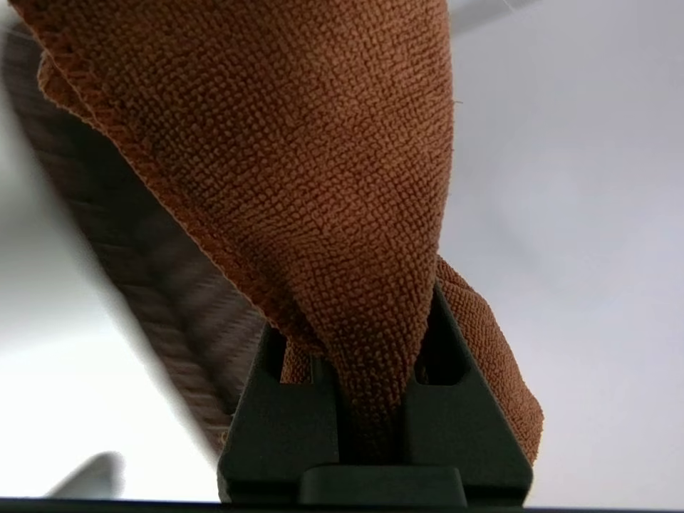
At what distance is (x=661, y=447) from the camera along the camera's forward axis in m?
0.498

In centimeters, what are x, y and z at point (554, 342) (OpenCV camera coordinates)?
(21.4, 8.7, 48.4)

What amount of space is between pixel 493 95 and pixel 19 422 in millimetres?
459

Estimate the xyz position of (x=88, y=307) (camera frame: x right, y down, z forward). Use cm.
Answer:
(-16.8, 3.4, 29.3)

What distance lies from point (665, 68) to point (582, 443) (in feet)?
1.216

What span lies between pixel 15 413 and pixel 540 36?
50.7 centimetres

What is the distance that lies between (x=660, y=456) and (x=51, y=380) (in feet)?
1.880

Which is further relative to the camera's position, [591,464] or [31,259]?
[591,464]

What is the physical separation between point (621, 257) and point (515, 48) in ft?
0.728

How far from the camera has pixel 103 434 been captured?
0.974 feet

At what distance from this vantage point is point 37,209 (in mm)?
274

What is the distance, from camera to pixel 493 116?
45.2 centimetres

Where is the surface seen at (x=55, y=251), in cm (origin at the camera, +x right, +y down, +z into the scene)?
(-18.2, -0.3, 28.1)

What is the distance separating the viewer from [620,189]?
452 mm

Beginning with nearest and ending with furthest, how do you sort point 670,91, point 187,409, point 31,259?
point 31,259
point 187,409
point 670,91

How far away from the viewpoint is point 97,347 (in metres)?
0.296

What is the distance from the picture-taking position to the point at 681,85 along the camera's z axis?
0.430 metres

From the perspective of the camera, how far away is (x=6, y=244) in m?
0.261

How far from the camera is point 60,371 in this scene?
0.280 metres

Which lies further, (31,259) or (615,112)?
(615,112)

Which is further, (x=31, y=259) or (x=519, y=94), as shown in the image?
(x=519, y=94)

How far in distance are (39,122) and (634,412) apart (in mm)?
585

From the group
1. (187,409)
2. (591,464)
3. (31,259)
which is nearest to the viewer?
(31,259)
